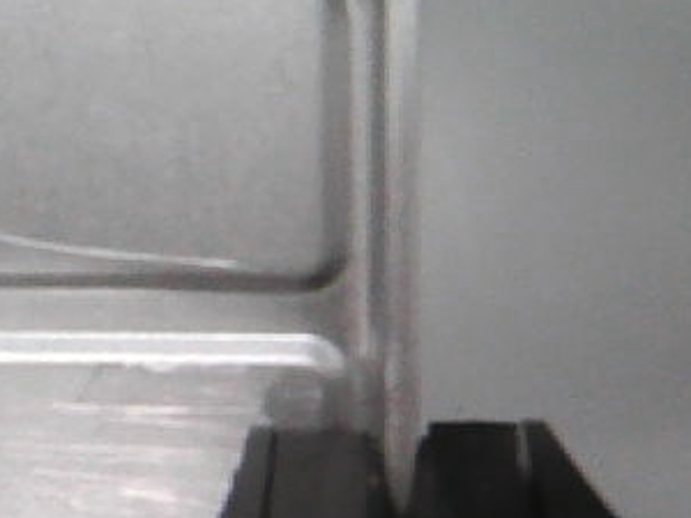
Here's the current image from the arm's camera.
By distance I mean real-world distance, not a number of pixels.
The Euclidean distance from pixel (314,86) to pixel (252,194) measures 1.4 centimetres.
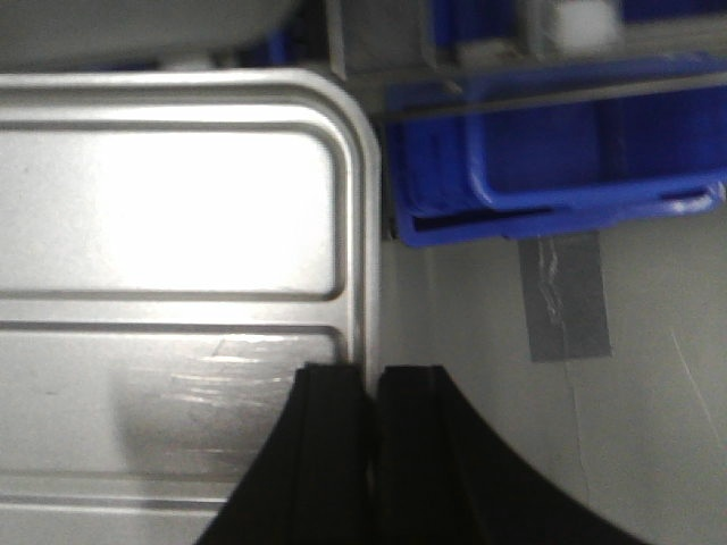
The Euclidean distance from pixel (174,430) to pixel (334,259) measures 5.7 centimetres.
